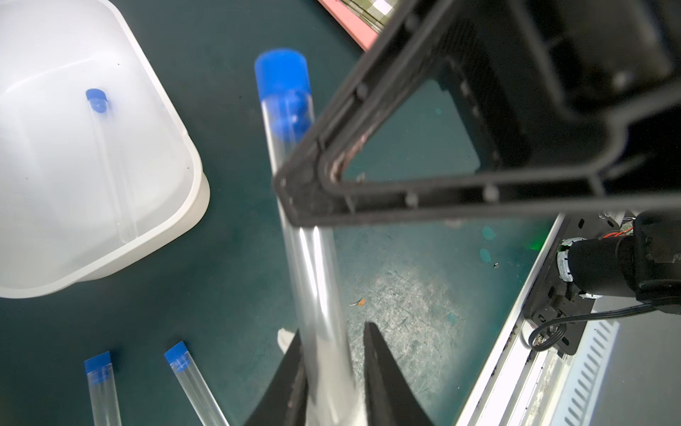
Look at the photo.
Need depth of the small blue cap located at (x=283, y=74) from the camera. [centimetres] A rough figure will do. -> About 6 cm.
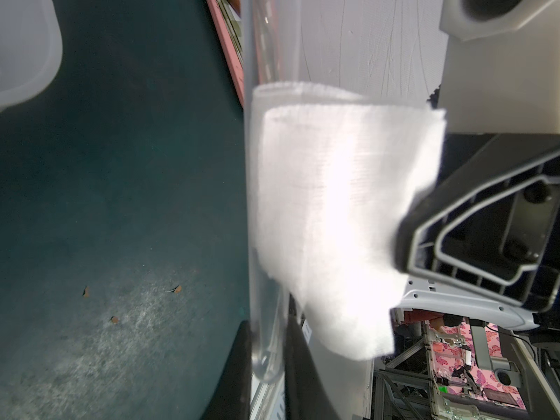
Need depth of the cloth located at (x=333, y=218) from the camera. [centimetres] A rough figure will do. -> About 6 cm.
